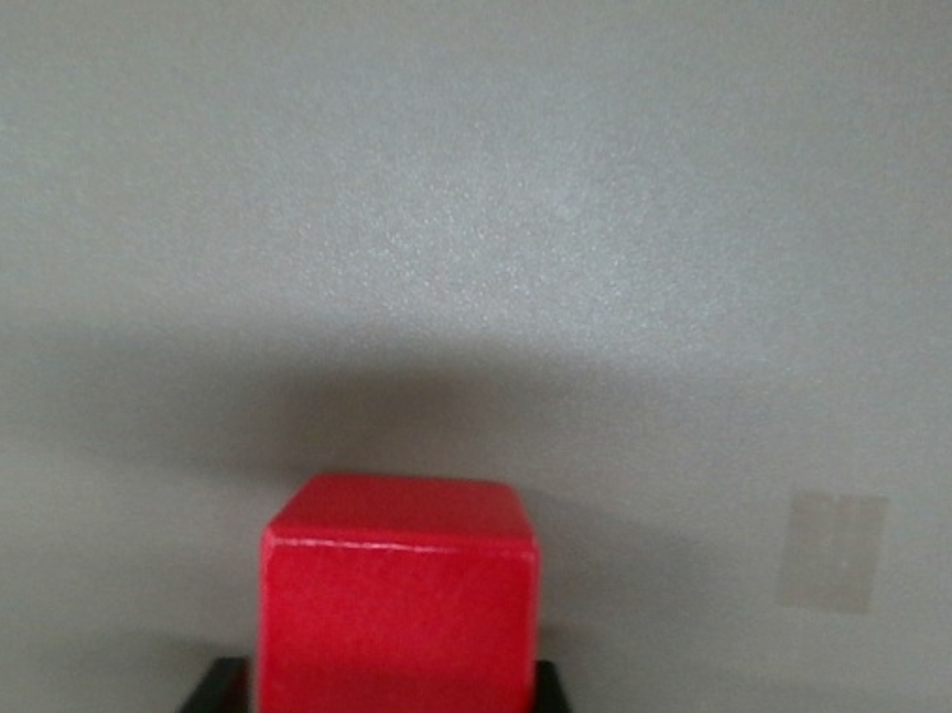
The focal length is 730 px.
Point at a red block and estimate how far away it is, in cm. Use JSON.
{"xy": [399, 582], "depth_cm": 12.9}
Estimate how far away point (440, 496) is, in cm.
15.7
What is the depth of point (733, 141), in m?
0.161
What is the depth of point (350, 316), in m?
0.167
